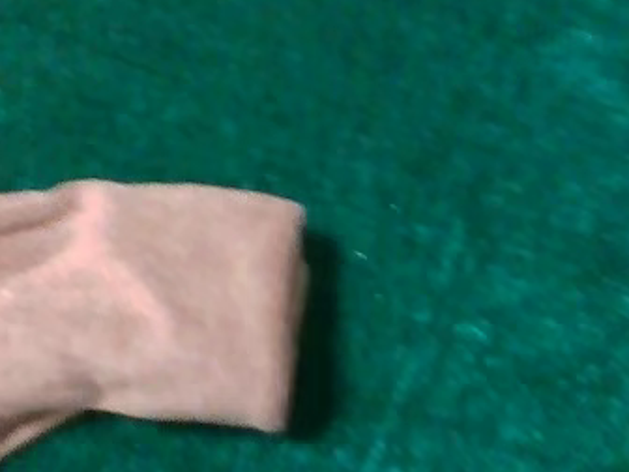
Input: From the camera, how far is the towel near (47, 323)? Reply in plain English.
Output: Roughly 38.0 centimetres.
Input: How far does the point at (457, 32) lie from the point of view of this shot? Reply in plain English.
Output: Around 42.0 centimetres.
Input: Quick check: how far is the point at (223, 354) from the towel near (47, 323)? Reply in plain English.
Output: Somewhere around 6.0 centimetres.
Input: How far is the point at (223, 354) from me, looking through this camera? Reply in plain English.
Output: Approximately 37.3 centimetres.
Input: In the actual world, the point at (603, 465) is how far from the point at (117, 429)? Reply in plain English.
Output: It comes to 17.7 centimetres.
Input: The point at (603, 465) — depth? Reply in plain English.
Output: I'd say 40.9 centimetres.
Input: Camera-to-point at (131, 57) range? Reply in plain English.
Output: Roughly 41.8 centimetres from the viewpoint.
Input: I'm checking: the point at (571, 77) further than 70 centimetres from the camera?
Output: nope
